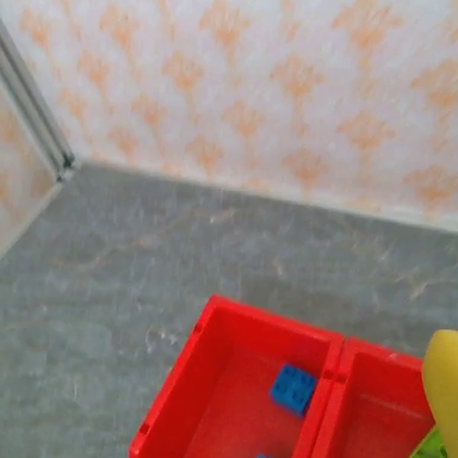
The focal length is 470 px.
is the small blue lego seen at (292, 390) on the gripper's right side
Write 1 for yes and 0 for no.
1
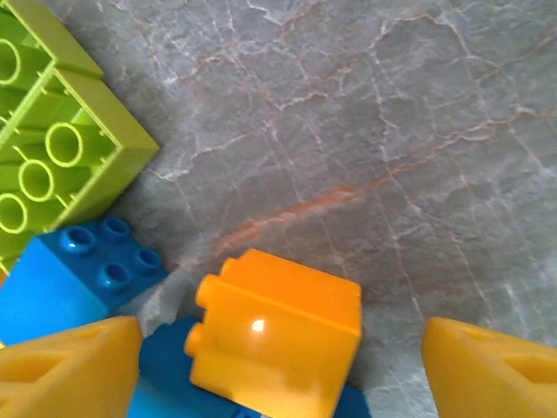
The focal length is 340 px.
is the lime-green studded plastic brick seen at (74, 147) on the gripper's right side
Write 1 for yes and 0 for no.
0
